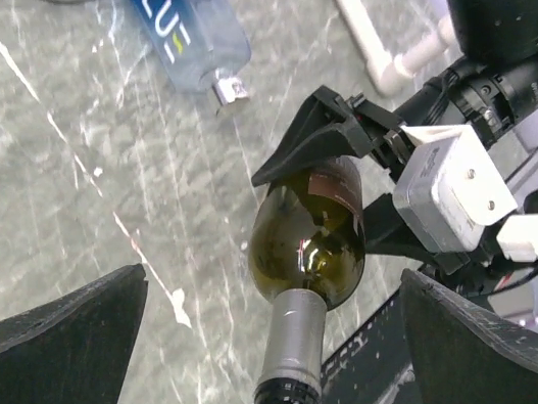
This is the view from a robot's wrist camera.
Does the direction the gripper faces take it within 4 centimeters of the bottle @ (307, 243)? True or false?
False.
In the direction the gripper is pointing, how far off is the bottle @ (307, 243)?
7 centimeters.
